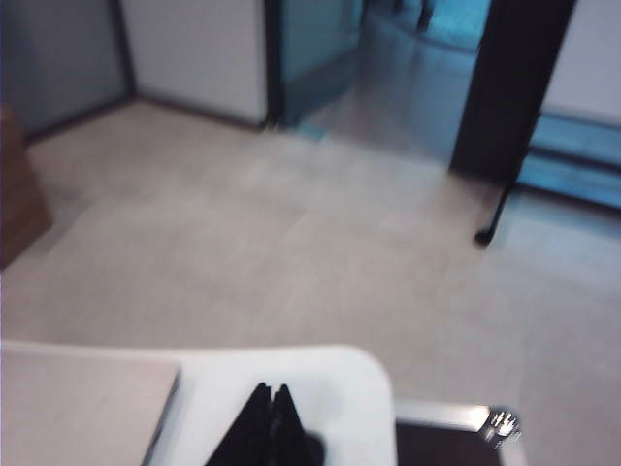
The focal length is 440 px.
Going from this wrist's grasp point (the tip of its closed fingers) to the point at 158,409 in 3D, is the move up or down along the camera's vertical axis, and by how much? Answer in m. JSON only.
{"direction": "down", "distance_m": 0.111}

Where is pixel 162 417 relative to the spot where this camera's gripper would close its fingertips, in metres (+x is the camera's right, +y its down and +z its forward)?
(-0.120, 0.119, 0.275)

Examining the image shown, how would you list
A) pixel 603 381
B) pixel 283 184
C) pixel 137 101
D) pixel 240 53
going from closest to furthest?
1. pixel 603 381
2. pixel 283 184
3. pixel 240 53
4. pixel 137 101

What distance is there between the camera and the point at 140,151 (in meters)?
2.29

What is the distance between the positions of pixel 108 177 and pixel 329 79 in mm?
1549

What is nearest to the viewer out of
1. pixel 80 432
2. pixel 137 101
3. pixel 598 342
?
pixel 80 432

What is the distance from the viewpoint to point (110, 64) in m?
2.63

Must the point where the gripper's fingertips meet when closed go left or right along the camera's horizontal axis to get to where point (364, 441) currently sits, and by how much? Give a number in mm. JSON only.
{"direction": "right", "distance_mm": 50}

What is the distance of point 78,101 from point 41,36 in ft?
1.27

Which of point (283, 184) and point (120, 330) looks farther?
point (283, 184)

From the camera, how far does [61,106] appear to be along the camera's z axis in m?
2.45

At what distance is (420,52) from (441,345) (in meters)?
3.20

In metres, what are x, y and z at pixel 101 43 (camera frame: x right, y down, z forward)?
(-1.229, -1.077, 2.536)

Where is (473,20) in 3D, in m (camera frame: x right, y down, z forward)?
(1.342, -1.802, 3.795)

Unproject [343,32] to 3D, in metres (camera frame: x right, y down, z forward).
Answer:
(0.175, -1.298, 2.890)

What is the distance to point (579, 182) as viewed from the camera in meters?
2.04

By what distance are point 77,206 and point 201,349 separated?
3.283 feet

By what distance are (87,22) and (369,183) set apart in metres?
1.79

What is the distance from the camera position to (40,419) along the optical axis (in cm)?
35.9

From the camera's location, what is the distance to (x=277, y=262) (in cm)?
160.9

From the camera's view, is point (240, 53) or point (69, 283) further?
point (240, 53)

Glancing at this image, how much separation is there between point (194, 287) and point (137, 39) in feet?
6.08

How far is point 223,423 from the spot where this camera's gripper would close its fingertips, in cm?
32.4

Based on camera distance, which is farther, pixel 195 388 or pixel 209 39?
pixel 209 39

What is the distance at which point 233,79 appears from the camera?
2.43m

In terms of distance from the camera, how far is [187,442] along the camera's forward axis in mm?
370

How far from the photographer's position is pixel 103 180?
80.76 inches
